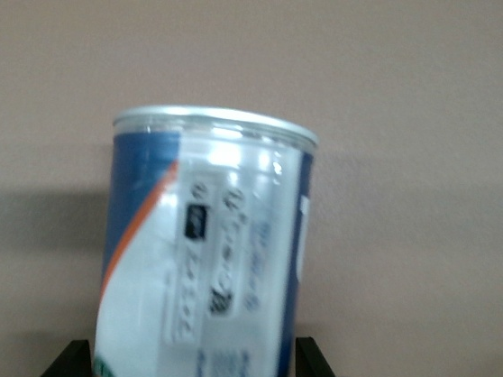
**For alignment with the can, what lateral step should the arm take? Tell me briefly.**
Looks like 0.7 centimetres to the right.

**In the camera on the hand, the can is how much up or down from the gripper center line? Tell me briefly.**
Target offset 5.2 centimetres up.

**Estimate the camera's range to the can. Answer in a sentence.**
It's 10.1 centimetres away.

